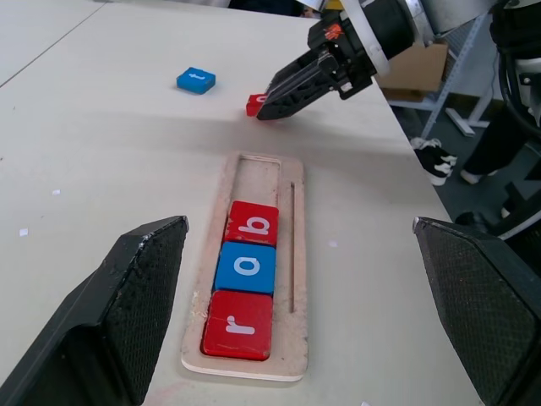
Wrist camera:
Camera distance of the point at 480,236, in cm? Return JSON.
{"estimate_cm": 7.8}
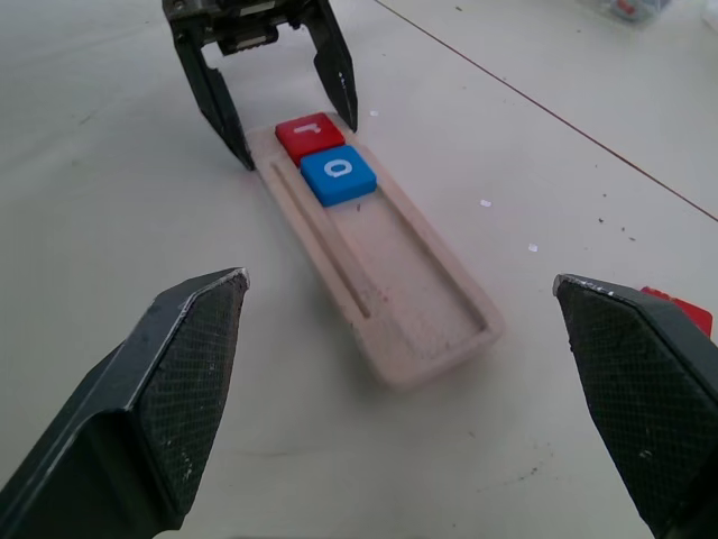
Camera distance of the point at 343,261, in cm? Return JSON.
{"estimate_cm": 21.4}
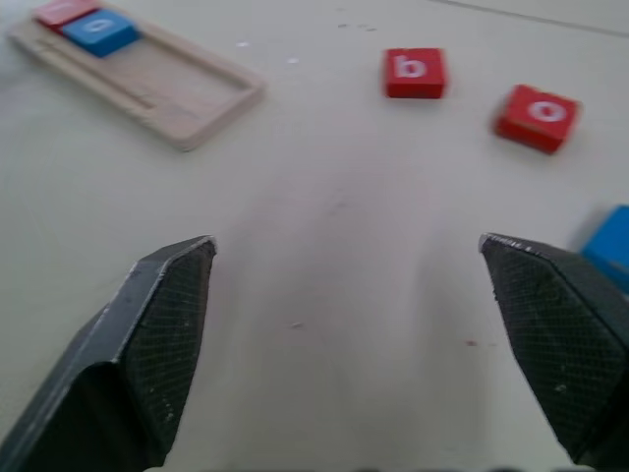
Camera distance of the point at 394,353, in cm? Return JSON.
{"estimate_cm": 12.1}
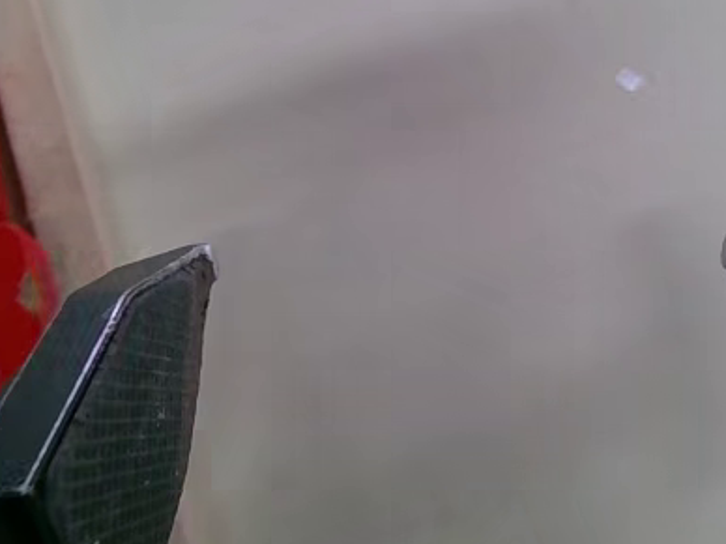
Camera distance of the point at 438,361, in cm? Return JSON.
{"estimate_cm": 12.2}
